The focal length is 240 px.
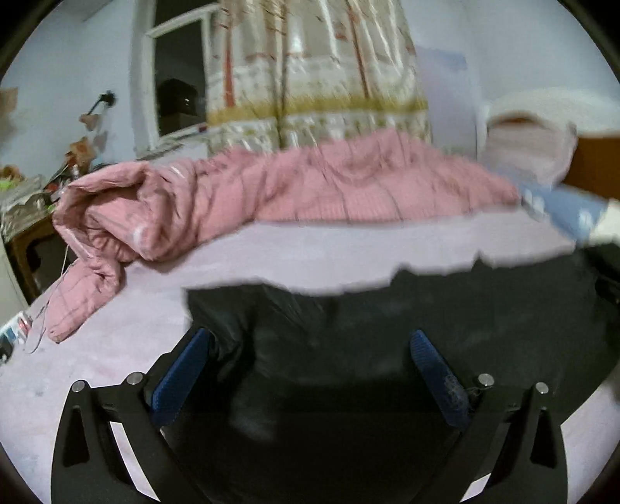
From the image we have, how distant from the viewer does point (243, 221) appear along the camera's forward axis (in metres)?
0.575

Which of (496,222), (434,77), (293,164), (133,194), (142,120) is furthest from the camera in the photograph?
(142,120)

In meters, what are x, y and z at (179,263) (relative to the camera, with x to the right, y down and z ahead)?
(-0.272, 0.011, 0.449)

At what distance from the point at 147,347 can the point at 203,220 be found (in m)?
0.346

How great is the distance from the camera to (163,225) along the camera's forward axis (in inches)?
15.60

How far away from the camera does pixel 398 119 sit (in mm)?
1032

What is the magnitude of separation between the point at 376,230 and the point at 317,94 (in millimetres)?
874

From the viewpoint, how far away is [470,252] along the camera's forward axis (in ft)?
1.222

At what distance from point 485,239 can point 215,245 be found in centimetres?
59.3

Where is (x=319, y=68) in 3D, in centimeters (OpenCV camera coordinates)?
(5.3, -91.8, 88.0)

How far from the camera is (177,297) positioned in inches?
13.34

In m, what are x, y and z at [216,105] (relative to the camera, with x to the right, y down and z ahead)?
(-0.459, -0.767, 0.945)

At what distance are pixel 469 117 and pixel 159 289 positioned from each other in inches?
68.71

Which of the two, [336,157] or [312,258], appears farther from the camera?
[336,157]

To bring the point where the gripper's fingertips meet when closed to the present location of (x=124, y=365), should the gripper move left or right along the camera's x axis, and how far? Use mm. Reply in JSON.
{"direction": "left", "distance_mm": 229}

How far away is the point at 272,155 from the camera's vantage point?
656mm

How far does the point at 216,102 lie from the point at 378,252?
43.39 inches

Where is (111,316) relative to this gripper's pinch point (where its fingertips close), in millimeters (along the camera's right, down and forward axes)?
(-336, 63, 161)

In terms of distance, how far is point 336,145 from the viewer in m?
0.700

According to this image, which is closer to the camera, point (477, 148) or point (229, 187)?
point (229, 187)

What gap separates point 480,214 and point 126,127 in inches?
74.31

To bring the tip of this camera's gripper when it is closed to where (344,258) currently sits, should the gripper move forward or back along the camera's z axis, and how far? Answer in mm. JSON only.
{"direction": "forward", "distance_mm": 277}

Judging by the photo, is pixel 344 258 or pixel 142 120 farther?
pixel 142 120

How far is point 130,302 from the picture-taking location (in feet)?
1.074

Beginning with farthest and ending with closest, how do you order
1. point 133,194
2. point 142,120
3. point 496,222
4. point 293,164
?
point 142,120 → point 293,164 → point 496,222 → point 133,194

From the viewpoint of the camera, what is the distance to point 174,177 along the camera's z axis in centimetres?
49.4

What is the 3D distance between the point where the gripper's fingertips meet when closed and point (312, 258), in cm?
29.0
